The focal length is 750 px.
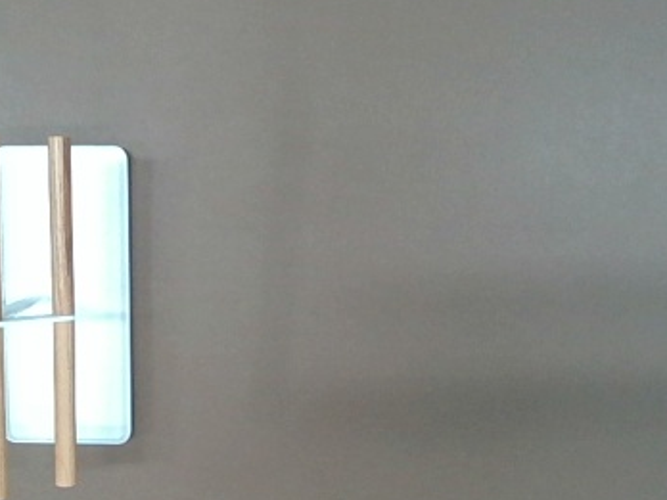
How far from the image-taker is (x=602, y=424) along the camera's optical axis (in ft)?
2.10

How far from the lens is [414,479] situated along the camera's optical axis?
62.3 cm

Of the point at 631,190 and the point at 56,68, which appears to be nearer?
the point at 56,68

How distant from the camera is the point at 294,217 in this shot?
0.60 m

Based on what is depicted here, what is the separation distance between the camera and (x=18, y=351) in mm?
570

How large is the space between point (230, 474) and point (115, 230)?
223mm

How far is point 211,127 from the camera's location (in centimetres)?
59.2

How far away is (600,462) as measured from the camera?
64.1 centimetres

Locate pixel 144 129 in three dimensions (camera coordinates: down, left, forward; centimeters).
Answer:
(-9.6, 15.0, 58.5)

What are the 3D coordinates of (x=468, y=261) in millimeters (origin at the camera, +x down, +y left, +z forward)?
(10, -107, 621)

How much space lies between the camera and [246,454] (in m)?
0.60

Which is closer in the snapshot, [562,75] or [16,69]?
[16,69]

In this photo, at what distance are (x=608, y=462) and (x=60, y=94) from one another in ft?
1.78

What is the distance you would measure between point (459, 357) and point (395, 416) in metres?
0.07

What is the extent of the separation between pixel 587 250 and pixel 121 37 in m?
0.41

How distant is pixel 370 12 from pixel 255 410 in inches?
12.97

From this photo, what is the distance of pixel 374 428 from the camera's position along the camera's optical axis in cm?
61.7

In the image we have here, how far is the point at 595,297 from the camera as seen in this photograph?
0.64 m

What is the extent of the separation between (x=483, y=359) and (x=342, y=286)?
13.2 cm

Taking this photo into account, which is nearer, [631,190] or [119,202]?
[119,202]

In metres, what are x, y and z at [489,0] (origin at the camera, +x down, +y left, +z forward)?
(-0.192, -0.118, 0.615)
